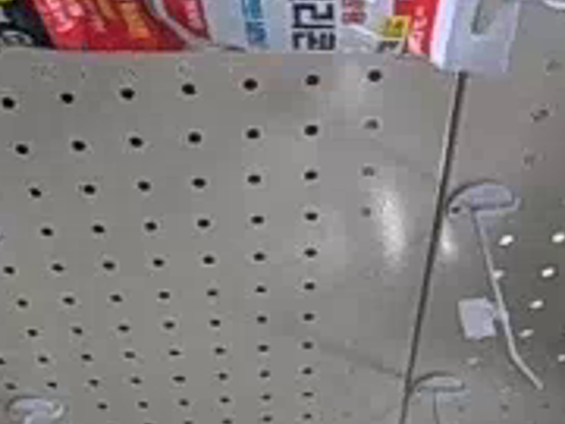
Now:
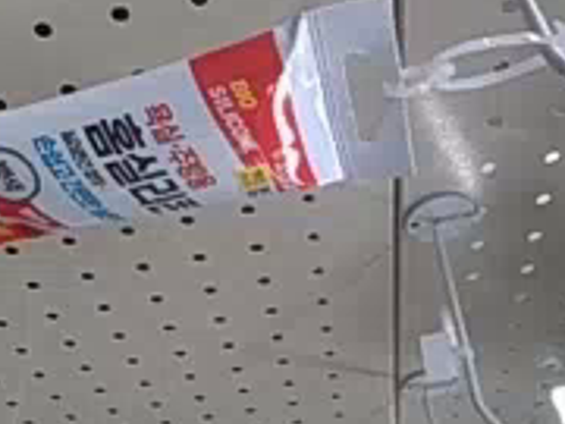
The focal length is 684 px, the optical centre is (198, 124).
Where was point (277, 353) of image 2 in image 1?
[304, 335]
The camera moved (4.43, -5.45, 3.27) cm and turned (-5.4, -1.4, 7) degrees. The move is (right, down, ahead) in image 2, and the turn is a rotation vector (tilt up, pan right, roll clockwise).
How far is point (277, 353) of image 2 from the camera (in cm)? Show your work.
Match in image 1: (304, 335)
Lens distortion: small
Without the rotation = (304, 335) rotated by (5.4, 1.4, -7) degrees = (339, 252)
Shift in y = 252 - 353 = -101 px
Pixels from centre = 252 - 124 = 128 px
Depth = (focal length * move down - pixels from centre * move ahead) / shift = (684 * (-5.45) - 128 * 3.27) / (-101) = (-3727.8 - 418.56) / (-101) = -4146.36 / (-101) = 41.1 cm
